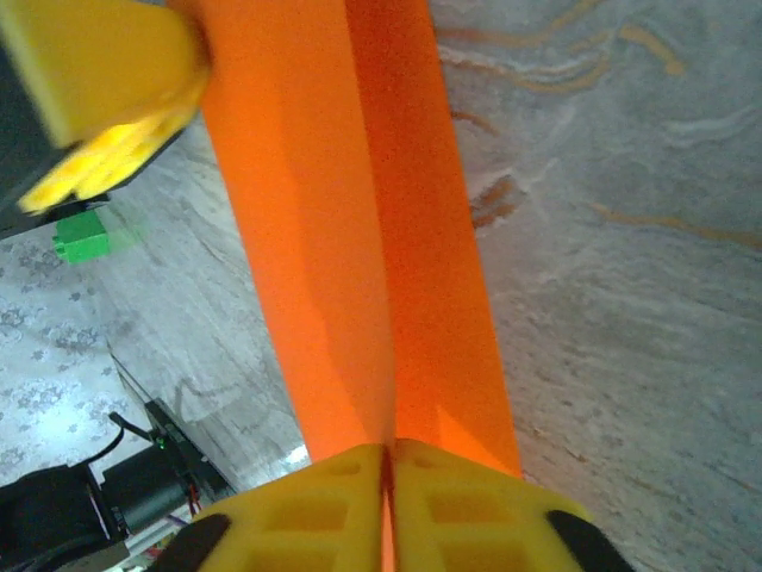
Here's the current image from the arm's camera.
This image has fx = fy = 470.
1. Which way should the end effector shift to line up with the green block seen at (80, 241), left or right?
Should be left.
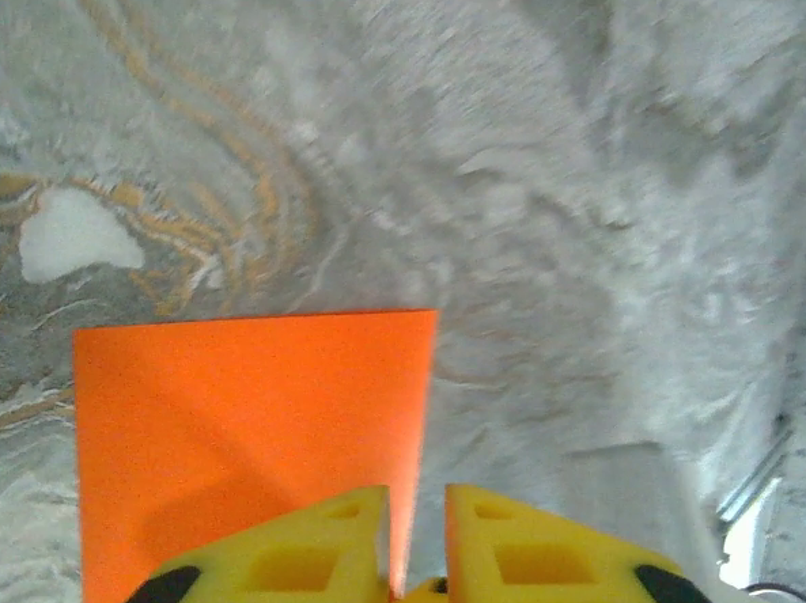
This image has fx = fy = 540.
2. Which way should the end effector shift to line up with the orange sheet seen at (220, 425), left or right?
Should be left.
